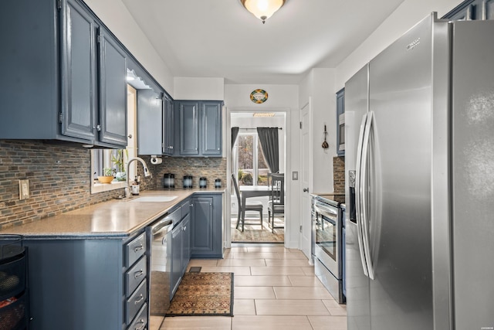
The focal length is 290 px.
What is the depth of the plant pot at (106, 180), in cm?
263.9
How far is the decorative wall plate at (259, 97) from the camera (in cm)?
449.6
